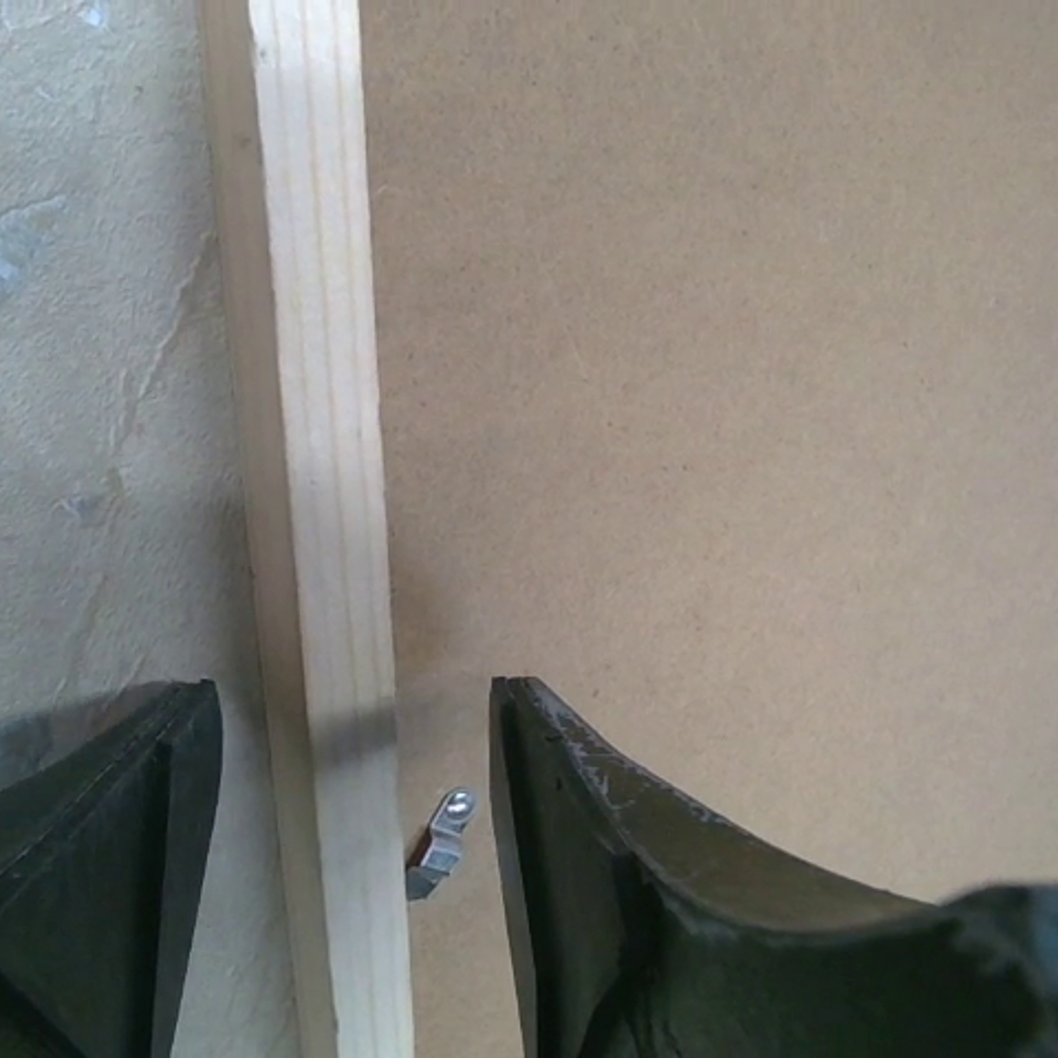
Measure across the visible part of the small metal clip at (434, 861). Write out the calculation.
Real size ≈ 2.3 cm
Edge pixels: (415, 901), (469, 792)
Size in the image = √((469 − 415)² + (901 − 792)²) = 122 px
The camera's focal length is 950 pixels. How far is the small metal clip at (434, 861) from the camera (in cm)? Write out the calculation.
Distance = focal length × real size ÷ size in the image = 950 × 2.3 ÷ 122 = 17.9 cm
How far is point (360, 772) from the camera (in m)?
0.154
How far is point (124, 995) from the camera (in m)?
0.097
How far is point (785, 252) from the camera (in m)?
0.180
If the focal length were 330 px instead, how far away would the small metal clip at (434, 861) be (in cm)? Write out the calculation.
Distance = focal length × real size ÷ size in the image = 330 × 2.3 ÷ 122 = 6.2 cm
